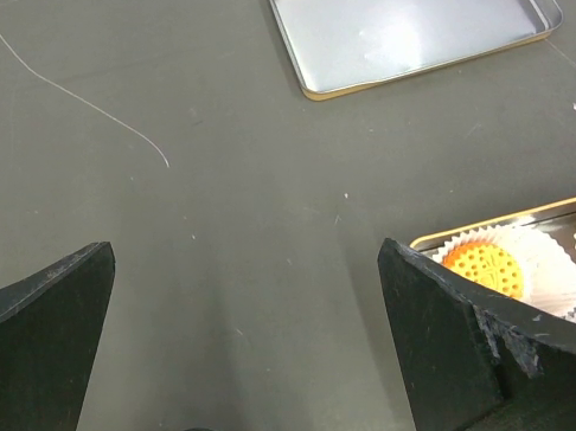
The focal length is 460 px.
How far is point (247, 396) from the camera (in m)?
0.274
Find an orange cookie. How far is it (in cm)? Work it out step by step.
Position in the image: (484, 263)
Opposite edges: (454, 250), (522, 280)
Apparent size = √((522 - 454)² + (280 - 250)²) = 74 px
True size ≈ 4.1 cm
Depth = focal length · true size / apparent size = 460 · 4.1 / 74 = 25.5 cm
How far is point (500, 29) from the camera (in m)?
0.340
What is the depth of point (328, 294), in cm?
28.9
